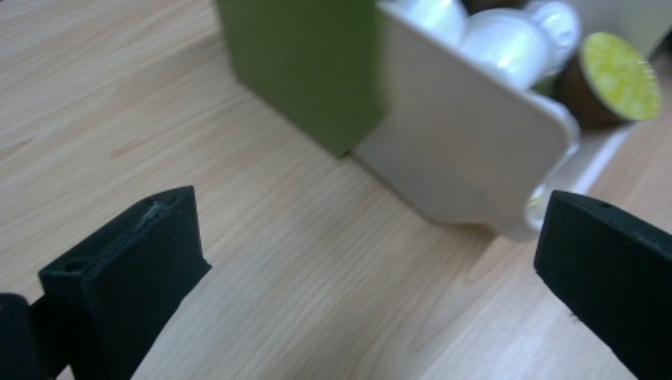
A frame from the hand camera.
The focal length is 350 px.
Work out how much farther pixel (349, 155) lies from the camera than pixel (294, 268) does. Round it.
4 cm.
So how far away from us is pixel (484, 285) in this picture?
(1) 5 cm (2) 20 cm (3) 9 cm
(2)
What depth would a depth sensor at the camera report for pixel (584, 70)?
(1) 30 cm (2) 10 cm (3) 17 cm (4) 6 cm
(3)
